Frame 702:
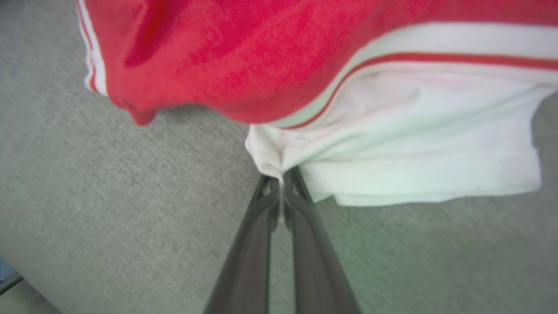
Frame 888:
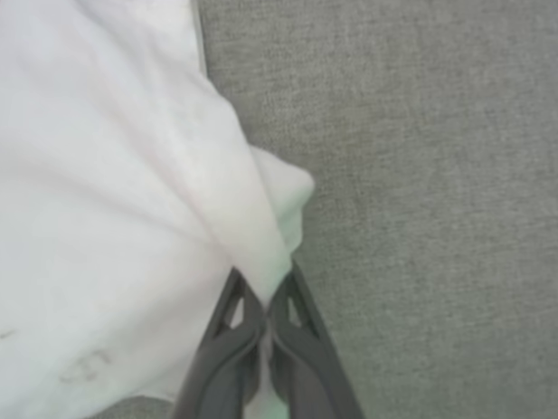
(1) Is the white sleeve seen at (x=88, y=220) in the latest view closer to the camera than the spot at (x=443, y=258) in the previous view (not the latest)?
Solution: no
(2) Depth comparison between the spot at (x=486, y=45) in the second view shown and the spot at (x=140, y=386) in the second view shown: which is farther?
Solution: spot at (x=486, y=45) in the second view shown
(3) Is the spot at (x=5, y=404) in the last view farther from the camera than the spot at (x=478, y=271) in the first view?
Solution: yes
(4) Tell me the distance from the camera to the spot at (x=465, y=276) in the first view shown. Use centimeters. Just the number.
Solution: 9
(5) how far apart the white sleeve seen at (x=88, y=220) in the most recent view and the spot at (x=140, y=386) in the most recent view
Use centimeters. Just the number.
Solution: 5
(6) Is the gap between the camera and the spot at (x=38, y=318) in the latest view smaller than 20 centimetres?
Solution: yes
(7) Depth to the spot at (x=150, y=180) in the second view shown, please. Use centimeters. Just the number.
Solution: 11
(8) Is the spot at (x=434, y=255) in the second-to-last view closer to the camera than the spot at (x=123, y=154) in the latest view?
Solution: yes
